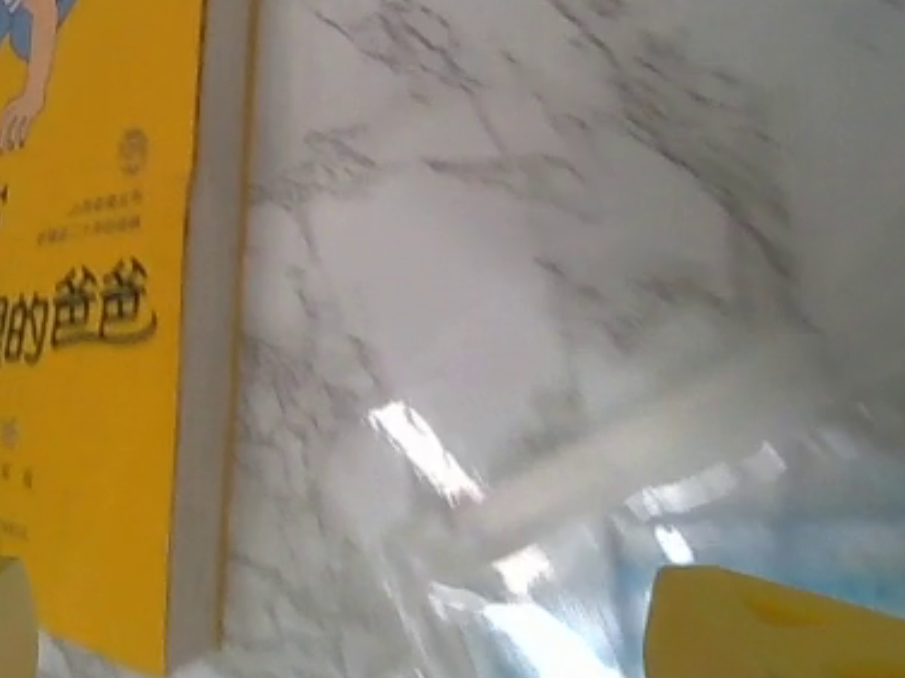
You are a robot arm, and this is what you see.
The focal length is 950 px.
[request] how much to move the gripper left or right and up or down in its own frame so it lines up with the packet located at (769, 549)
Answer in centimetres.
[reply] 6.3 to the right and 2.9 down
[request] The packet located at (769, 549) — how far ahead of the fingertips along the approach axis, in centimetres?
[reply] 3.7
